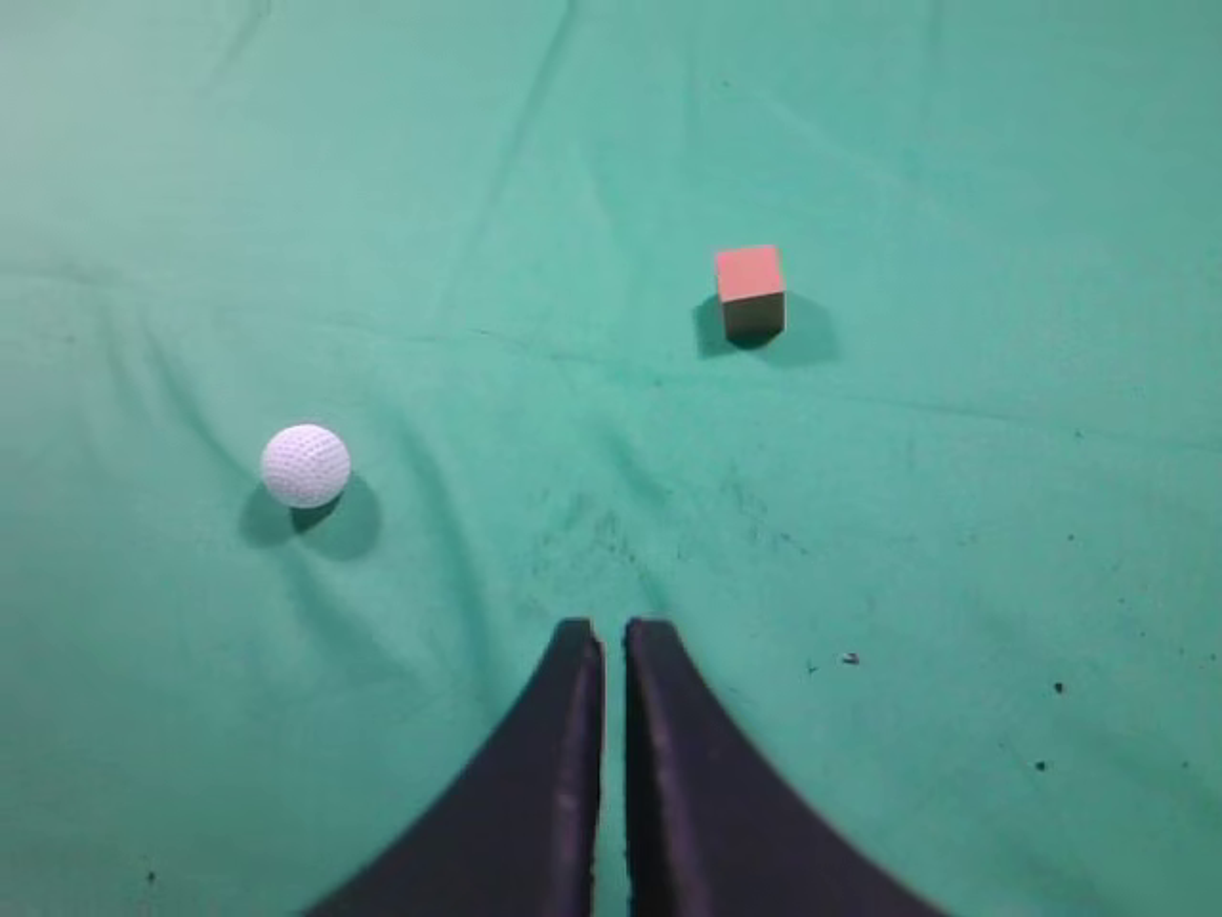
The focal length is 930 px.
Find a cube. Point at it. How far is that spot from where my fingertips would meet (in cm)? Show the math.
Where the fingertips would meet: at (606, 620), depth: about 12.1 cm
Cube: at (749, 272), depth: about 46.5 cm
Ahead = object depth - fingertip depth = 46.5 - 12.1 = 34.4 cm
Right of the fingertips: about 6.8 cm
Down from the fingertips: about -10.1 cm
Distance = sqrt(ahead^2 + right^2 + down^2) = sqrt(34.4^2 + 6.8^2 + (-10.1)^2) = 36.5 cm
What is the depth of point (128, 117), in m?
0.685
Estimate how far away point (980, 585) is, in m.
0.392
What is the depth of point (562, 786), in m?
0.078
